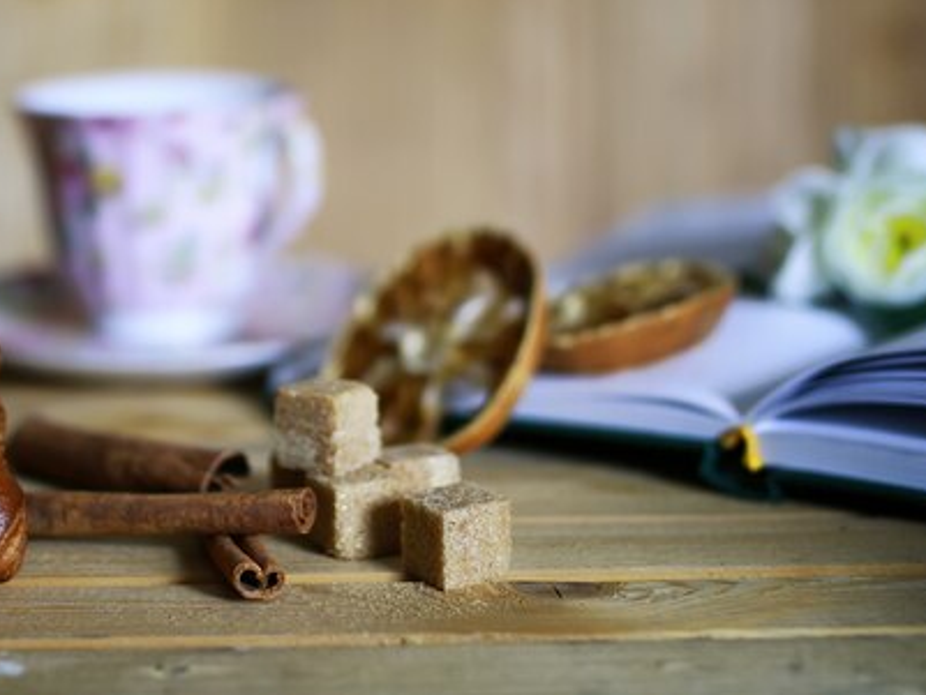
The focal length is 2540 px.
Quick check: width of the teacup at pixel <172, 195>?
approximately 8.2 centimeters
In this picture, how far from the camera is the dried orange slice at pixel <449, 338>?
approximately 67.9 centimeters
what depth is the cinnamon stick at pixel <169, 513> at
approximately 58.7 centimeters
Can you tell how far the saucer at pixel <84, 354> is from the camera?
approximately 73.4 centimeters
